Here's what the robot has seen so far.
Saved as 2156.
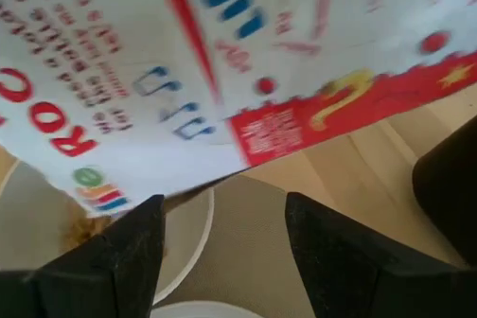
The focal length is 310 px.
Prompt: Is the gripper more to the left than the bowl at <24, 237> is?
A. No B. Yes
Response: A

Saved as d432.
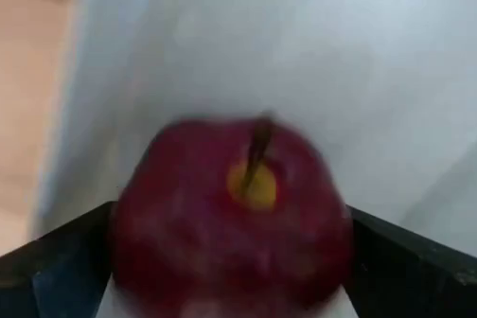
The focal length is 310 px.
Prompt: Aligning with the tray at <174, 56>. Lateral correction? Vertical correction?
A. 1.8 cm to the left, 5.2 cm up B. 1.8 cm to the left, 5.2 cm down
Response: A

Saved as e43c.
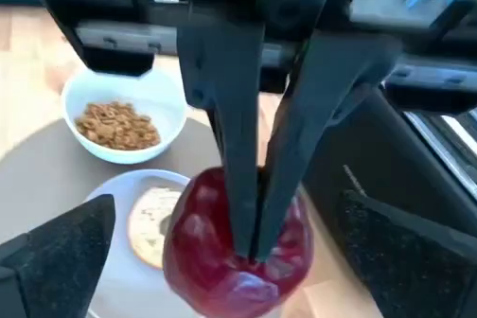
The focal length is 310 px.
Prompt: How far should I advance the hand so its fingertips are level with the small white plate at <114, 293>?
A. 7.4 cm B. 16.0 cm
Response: B

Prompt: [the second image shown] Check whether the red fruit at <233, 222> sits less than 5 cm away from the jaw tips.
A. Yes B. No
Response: A

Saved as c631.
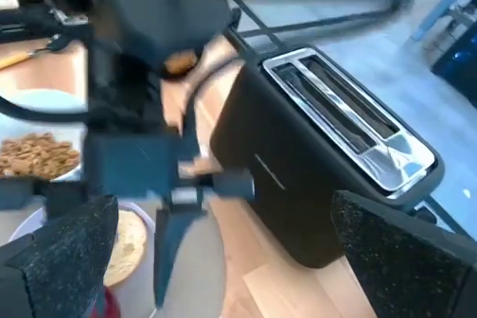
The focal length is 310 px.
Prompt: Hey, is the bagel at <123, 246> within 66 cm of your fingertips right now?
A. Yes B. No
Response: A

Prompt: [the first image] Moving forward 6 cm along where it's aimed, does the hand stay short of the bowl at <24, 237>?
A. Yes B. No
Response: A

